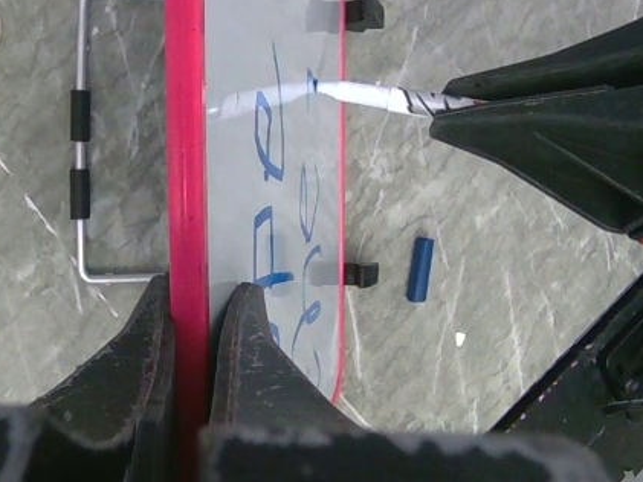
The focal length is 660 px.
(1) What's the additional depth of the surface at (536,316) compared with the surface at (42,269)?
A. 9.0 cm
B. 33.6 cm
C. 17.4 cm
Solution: C
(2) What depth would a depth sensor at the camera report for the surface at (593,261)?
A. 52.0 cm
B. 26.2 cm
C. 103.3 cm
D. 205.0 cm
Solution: A
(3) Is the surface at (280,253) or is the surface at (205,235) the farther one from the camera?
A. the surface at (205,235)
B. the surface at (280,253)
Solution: B
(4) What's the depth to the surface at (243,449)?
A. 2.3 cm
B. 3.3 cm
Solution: B
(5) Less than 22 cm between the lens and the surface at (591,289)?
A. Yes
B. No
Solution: B
